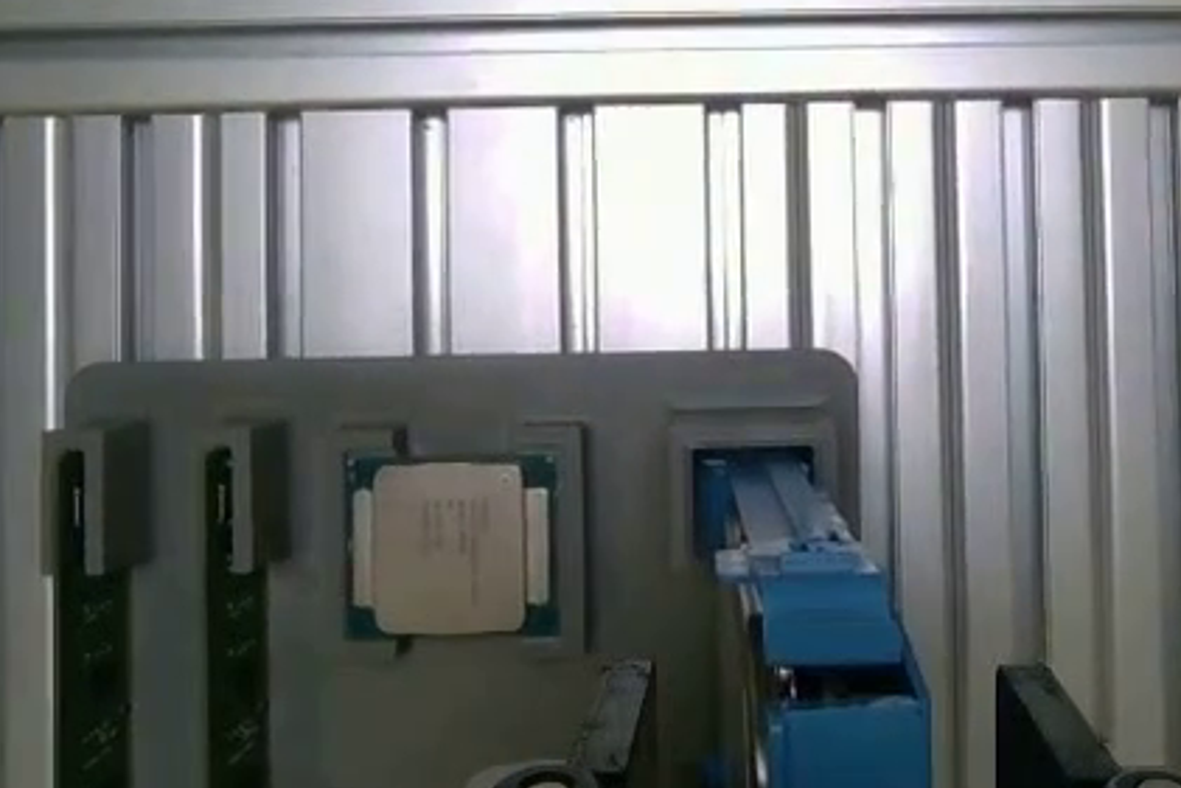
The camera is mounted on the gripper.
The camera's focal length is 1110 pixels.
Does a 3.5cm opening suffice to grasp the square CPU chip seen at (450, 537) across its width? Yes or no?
No
